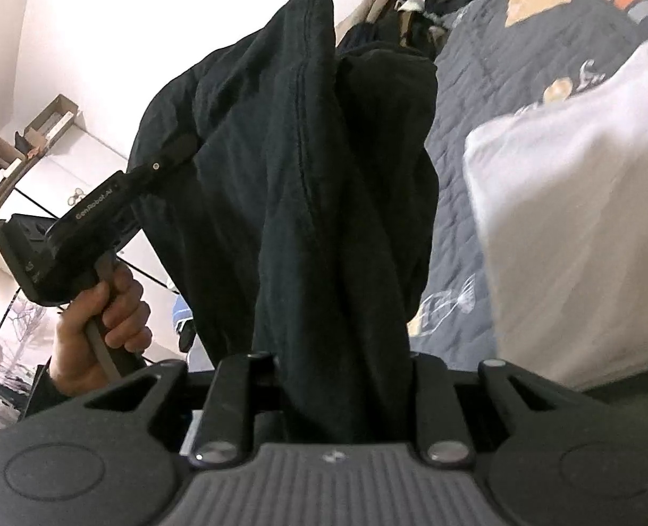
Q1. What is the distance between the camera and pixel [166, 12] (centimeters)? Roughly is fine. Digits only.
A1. 172

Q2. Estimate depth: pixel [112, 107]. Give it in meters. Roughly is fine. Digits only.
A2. 2.34

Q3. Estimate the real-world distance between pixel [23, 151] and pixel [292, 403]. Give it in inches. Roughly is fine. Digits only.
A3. 119

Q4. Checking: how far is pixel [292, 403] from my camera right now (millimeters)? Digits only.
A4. 94

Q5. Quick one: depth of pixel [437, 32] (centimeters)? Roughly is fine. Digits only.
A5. 91

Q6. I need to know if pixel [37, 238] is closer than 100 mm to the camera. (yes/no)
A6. No

